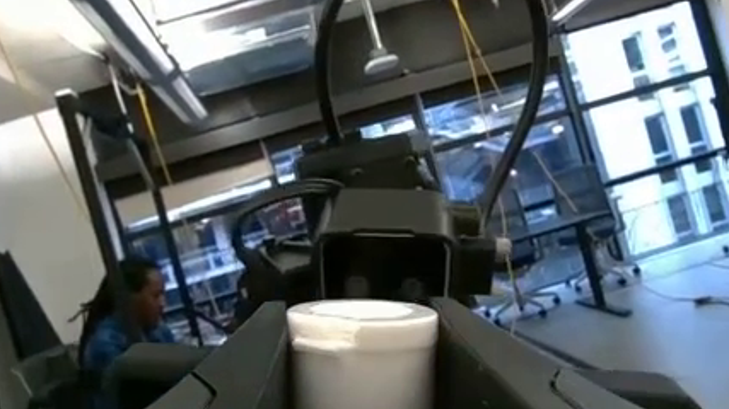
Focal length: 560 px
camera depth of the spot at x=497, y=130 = 5.18 m
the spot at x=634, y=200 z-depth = 5.31 m
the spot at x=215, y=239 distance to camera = 5.03 m
